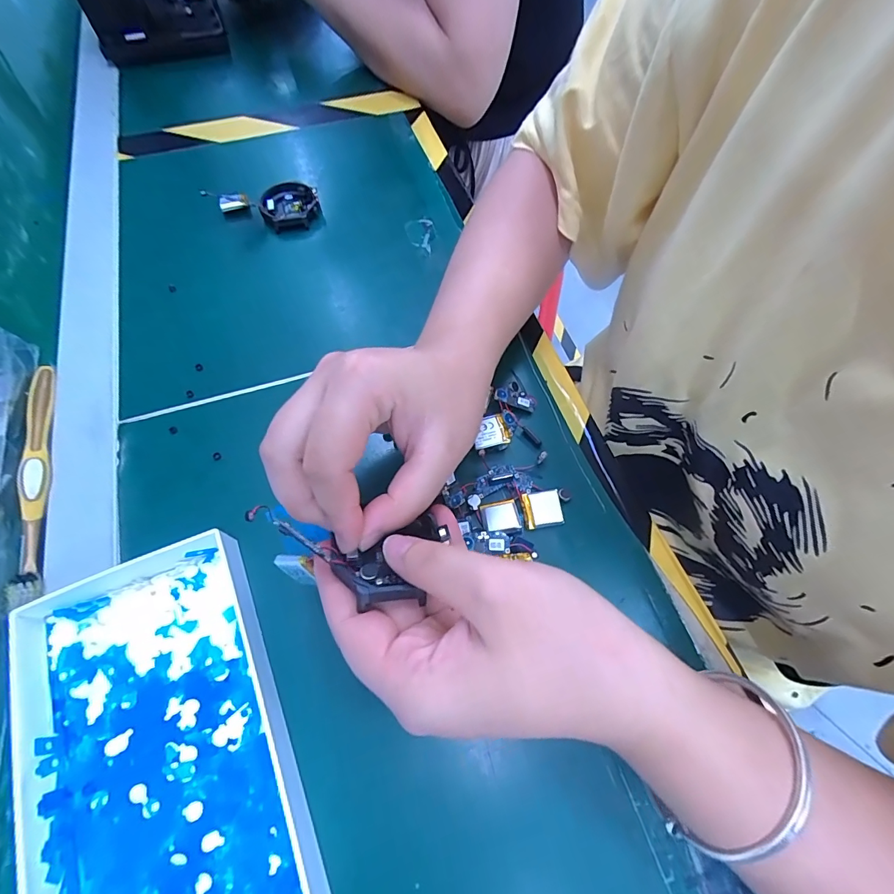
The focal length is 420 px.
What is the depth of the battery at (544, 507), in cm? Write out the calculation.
Edge pixels: (522, 509), (561, 502)
Actual size: about 2.4 cm
Size in the image = sqrt((561 - 522)^2 + (509 - 502)^2) = 40 px
Distance from the camera = focal length * actual size / size in the image = 420 * 2.4 / 40 = 25.2 cm
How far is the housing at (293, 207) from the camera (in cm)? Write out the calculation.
Edge pixels: (258, 207), (320, 207)
Actual size: about 5.5 cm
Size in the image = 320 - 258 = 62 px
Distance from the camera = focal length * actual size / size in the image = 420 * 5.5 / 62 = 37.3 cm
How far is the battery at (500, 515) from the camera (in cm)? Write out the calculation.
Edge pixels: (479, 515), (519, 515)
Actual size: about 2.4 cm
Size in the image = 519 - 479 = 40 px
Distance from the camera = focal length * actual size / size in the image = 420 * 2.4 / 40 = 25.2 cm
